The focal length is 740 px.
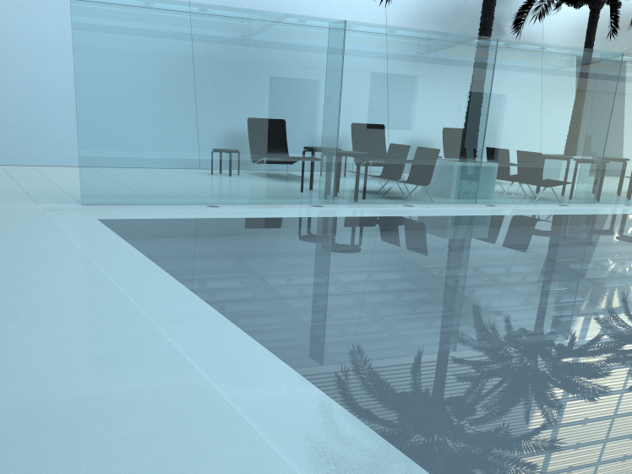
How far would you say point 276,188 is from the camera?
11.7 meters

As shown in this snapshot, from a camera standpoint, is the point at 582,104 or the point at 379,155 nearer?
the point at 379,155

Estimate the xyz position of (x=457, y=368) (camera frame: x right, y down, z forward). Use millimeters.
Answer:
(883, 809, 4544)

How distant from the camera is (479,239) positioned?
32.2ft

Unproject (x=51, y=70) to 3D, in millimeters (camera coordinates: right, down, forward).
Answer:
(-5414, -3310, 16057)

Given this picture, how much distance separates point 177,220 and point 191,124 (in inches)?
67.4

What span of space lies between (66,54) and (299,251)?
1015cm

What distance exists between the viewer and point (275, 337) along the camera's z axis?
16.3ft

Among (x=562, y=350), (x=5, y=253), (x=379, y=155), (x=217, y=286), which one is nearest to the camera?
(x=562, y=350)

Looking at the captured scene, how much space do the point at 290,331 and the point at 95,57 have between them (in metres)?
6.53

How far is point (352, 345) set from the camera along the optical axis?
16.0ft

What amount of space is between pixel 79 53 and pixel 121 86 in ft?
2.10

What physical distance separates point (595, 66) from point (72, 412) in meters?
12.9

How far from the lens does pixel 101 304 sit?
538 centimetres

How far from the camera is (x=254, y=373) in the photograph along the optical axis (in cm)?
420

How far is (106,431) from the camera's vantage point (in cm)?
322

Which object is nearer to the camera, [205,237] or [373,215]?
[205,237]

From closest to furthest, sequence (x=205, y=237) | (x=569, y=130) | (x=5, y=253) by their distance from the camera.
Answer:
(x=5, y=253), (x=205, y=237), (x=569, y=130)

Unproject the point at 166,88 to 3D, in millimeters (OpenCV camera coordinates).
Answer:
(-2053, -1987, 10776)

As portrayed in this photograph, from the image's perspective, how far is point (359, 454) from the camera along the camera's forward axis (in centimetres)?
321

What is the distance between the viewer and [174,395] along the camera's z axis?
3.71 metres

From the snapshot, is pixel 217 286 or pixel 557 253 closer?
pixel 217 286

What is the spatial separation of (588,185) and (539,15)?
18.7 ft
